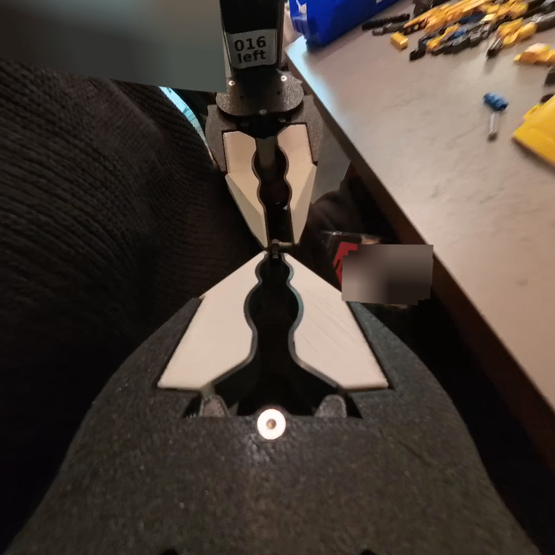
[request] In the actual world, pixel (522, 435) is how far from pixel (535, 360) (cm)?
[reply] 6.5 centimetres
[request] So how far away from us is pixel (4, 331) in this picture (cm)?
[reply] 9.6 centimetres
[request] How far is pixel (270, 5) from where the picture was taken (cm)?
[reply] 15.1 centimetres
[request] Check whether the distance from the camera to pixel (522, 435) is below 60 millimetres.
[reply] nope
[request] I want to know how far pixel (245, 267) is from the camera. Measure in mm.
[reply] 117 millimetres
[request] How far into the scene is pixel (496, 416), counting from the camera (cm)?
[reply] 13.1 centimetres
